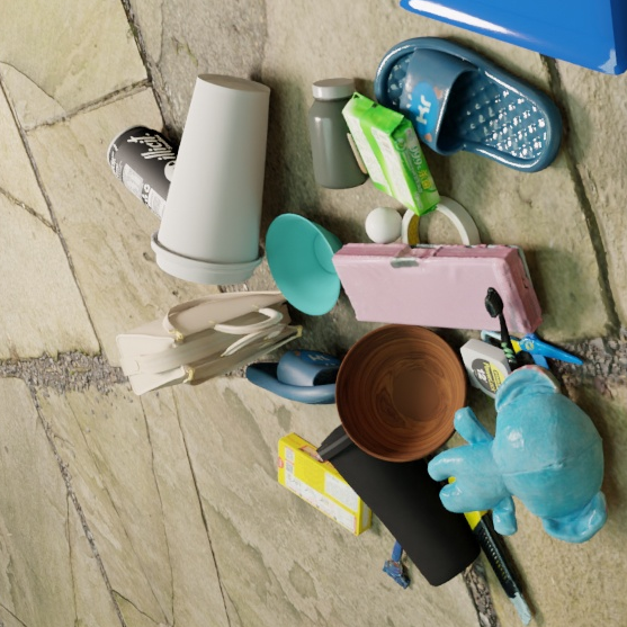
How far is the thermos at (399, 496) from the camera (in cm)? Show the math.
Edge pixels: (339, 426), (460, 573)
True size across the line of sight ~ 22.1 cm
Size in pixels = sqrt((460 - 339)**2 + (573 - 426)**2) = 190 px
Focal length ~ 1030 px
Depth = focal length * true size / size in pixels = 1030 * 22.1 / 190 = 119.8 cm
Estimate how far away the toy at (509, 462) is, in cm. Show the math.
Edge pixels: (427, 465), (604, 465)
True size across the line of sight ~ 17.8 cm
Size in pixels = 604 - 427 = 177 px
Depth = focal length * true size / size in pixels = 1030 * 17.8 / 177 = 103.6 cm
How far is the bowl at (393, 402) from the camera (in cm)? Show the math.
Edge pixels: (401, 324), (401, 462)
True size across the line of sight ~ 15.1 cm
Size in pixels = 462 - 324 = 138 px
Depth = focal length * true size / size in pixels = 1030 * 15.1 / 138 = 112.7 cm
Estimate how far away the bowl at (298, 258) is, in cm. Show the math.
Edge pixels: (303, 216), (303, 313)
True size across the line of sight ~ 11.1 cm
Size in pixels = 313 - 216 = 97 px
Depth = focal length * true size / size in pixels = 1030 * 11.1 / 97 = 117.9 cm
